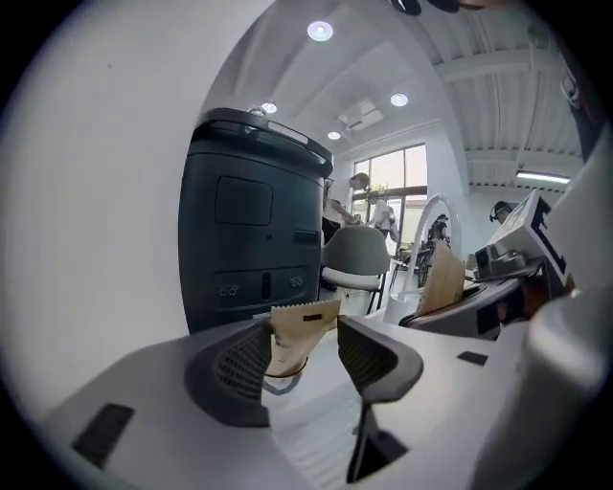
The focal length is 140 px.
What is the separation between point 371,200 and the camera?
516.9 cm

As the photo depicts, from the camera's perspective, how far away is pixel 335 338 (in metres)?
0.293

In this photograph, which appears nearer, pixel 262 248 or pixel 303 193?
pixel 262 248

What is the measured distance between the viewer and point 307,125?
4477mm

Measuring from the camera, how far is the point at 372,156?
4.888m

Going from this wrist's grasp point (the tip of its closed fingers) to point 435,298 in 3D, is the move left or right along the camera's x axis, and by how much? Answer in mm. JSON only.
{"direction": "right", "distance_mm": 101}

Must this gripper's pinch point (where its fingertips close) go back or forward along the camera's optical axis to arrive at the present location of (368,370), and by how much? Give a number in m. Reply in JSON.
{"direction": "back", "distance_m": 0.050}

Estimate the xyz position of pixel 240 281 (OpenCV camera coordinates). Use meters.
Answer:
(-0.182, 0.100, 0.385)

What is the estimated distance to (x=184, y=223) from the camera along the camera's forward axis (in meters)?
0.296

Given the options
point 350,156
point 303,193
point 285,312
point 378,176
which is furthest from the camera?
point 350,156

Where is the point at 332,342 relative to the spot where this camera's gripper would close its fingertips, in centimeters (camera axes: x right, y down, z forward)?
(5.3, 15.8, 17.4)

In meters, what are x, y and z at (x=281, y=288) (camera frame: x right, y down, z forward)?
(-0.080, 0.140, 0.468)

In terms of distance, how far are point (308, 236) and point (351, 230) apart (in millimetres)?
308

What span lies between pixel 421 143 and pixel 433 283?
5.739m

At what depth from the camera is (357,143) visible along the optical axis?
4640 millimetres

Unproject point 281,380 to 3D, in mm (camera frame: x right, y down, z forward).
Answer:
(-25, 139, 117)

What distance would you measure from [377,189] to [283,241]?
566.6 cm

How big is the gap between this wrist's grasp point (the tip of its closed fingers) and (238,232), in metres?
0.328

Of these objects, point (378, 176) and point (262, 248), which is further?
point (378, 176)

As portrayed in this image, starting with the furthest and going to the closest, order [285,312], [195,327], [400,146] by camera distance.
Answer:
[400,146] > [195,327] > [285,312]

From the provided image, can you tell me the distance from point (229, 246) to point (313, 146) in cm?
38.5

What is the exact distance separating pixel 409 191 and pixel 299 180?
199.53 inches

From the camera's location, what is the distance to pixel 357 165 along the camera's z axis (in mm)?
5546

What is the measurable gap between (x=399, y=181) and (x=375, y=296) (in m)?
4.795

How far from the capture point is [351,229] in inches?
28.30

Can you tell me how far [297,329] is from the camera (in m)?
0.094

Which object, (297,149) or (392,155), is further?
(392,155)
